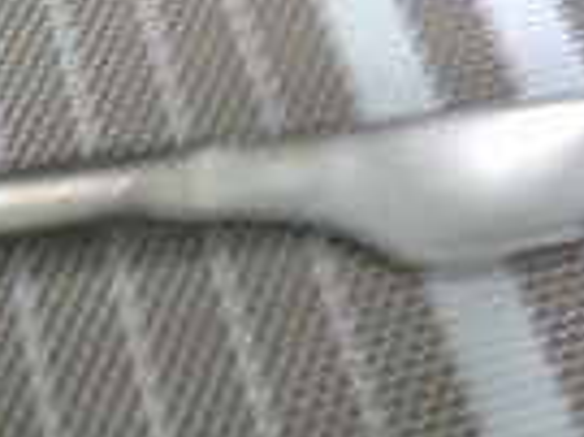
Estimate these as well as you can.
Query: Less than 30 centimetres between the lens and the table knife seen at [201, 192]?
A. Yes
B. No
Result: A
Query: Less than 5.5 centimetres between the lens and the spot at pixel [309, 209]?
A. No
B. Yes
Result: A
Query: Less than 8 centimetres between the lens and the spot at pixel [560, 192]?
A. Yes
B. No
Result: B
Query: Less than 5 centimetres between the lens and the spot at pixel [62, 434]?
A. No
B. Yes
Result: A
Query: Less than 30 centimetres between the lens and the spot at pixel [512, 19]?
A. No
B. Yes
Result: B
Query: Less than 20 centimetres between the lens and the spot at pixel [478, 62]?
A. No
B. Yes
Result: B
